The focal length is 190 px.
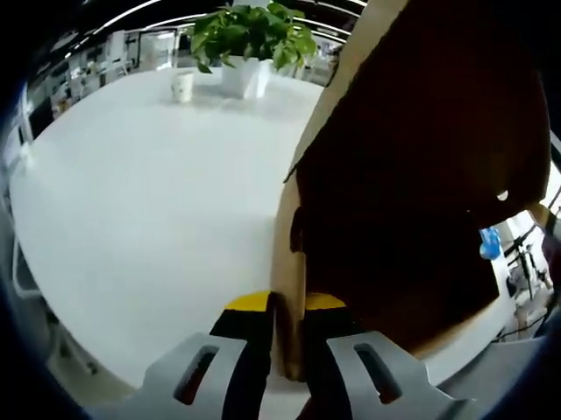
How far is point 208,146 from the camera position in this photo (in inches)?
10.61

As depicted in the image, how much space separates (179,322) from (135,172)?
21.5 centimetres

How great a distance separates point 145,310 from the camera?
0.357 feet

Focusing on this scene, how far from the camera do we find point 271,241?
18.9cm

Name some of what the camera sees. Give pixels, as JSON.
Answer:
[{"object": "brown cardboard shoe box", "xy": [412, 184]}]

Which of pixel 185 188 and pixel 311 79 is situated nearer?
pixel 185 188

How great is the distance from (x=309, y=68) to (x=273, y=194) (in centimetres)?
320.7

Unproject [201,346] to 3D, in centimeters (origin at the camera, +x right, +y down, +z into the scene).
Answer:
(-3.3, 5.2, 5.0)

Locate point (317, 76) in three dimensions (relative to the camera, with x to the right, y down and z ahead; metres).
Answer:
(0.502, -2.153, 2.435)

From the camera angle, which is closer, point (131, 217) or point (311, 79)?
point (131, 217)

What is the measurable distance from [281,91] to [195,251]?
2.086 feet

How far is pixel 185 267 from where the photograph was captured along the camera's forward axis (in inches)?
5.82

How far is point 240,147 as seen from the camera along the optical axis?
0.935ft

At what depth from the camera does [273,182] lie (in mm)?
248

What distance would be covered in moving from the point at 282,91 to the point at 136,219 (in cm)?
63.3

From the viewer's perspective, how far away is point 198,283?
0.142 m

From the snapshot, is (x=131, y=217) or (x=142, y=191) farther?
(x=142, y=191)

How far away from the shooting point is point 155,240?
6.06 inches
